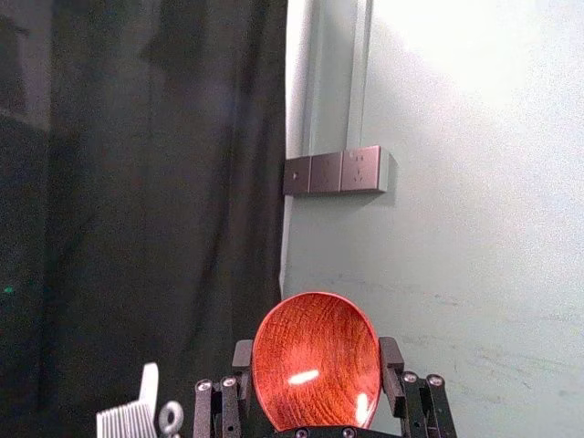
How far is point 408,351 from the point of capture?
0.660 m

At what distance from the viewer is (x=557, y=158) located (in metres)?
0.532

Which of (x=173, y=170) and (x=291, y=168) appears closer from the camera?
(x=173, y=170)

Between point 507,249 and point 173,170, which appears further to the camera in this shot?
point 173,170

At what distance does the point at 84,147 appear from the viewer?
2.238ft

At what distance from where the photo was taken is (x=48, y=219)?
0.649 metres

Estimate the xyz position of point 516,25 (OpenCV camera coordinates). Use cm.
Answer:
(36.9, -31.9, 58.3)

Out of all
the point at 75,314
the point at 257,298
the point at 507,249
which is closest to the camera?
the point at 507,249

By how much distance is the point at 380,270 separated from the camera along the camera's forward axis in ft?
2.352

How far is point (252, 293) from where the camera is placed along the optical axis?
854mm

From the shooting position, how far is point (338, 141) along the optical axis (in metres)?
0.812

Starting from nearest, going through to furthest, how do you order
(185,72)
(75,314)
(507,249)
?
(507,249), (75,314), (185,72)

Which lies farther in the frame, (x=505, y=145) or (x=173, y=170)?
(x=173, y=170)

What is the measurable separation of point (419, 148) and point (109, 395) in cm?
79.5

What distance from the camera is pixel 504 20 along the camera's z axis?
0.596 metres

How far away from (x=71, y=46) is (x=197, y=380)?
0.736 m

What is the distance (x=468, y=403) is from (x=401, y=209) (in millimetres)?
349

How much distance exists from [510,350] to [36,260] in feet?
2.664

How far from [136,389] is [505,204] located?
0.805 m

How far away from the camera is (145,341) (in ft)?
2.522

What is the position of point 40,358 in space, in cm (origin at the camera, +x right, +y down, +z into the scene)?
(-46.3, 25.6, 65.7)

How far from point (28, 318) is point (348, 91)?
2.551ft

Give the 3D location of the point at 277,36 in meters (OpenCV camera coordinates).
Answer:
(-0.034, -0.458, 0.890)
